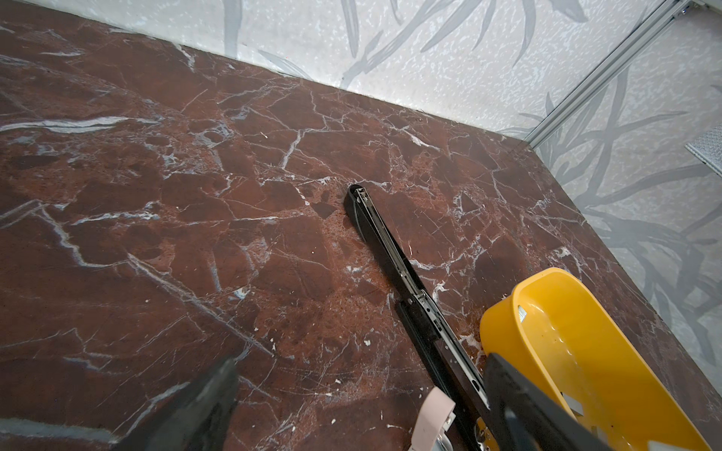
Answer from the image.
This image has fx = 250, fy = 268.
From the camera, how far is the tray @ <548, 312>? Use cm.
35.0 cm.
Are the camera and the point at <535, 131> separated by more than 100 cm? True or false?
False.
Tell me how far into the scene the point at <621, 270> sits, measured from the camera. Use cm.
52.6 cm.
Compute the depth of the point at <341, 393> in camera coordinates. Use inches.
8.4 in.
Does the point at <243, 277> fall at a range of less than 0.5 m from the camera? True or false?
True.
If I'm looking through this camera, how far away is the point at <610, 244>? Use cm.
61.3 cm.
